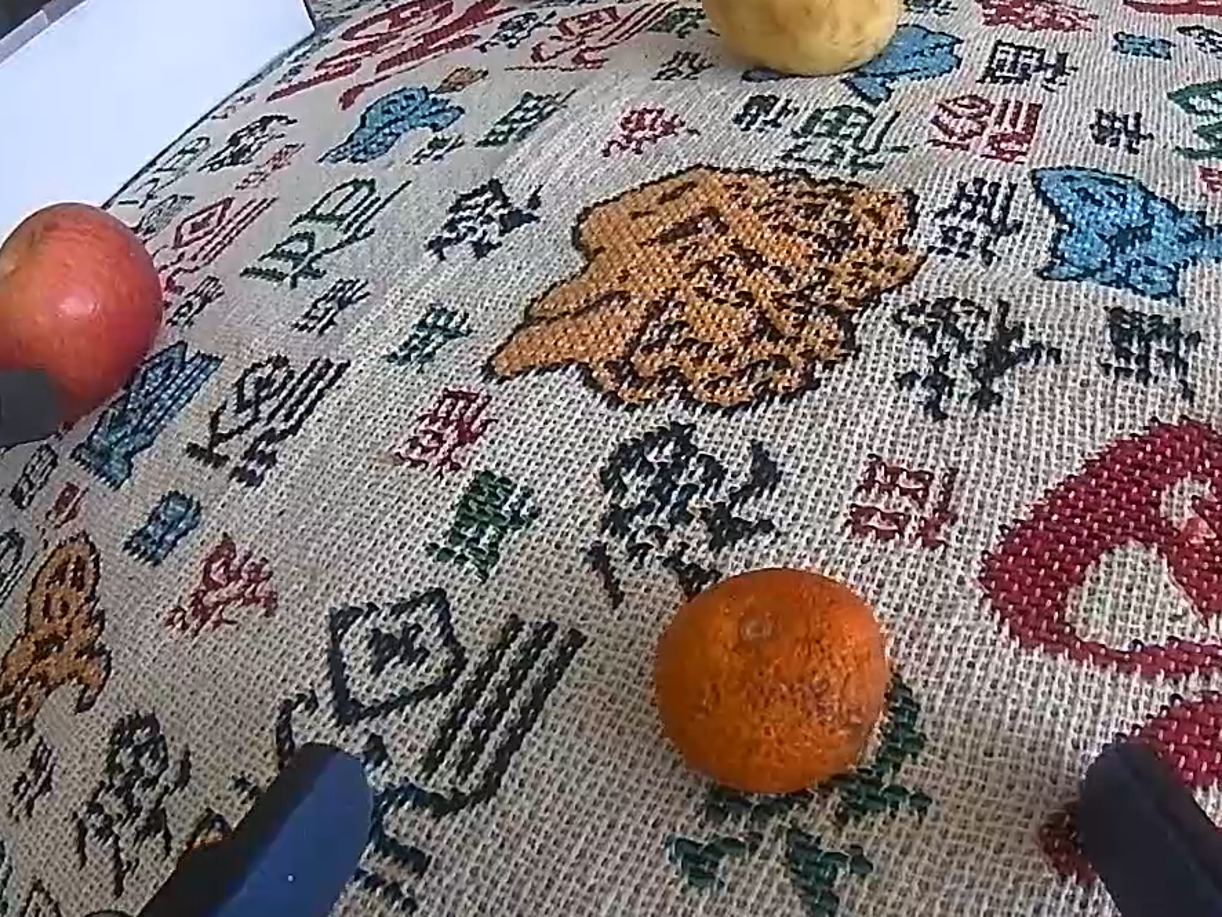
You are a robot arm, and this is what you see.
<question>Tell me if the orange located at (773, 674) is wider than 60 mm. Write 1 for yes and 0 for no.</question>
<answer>0</answer>
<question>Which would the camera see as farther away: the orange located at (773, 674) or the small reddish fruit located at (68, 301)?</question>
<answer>The small reddish fruit.</answer>
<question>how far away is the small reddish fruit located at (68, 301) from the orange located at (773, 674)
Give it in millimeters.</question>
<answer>219 mm.</answer>
